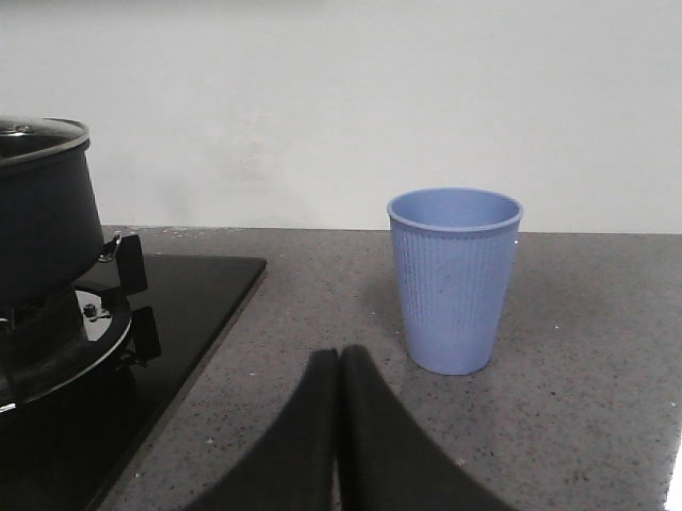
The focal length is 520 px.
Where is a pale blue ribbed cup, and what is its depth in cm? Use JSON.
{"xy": [453, 234], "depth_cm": 28.5}
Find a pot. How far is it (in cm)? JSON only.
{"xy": [50, 228], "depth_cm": 31.7}
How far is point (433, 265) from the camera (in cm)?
30.0
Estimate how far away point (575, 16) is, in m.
0.485
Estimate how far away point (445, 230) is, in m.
0.285
